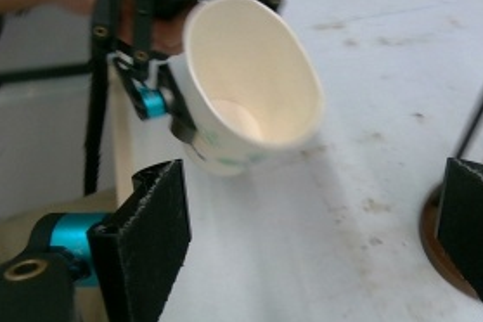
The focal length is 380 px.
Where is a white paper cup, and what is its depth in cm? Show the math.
Position in the image: (246, 78)
Opposite edges: (183, 92), (314, 72)
Size in the image = √((314 − 183)² + (92 − 72)²) = 133 px
Real size ≈ 6.7 cm
Distance = focal length × real size / size in the image = 380 × 6.7 / 133 = 19.1 cm
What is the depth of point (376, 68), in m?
0.39
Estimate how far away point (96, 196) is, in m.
0.42
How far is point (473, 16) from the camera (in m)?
0.45
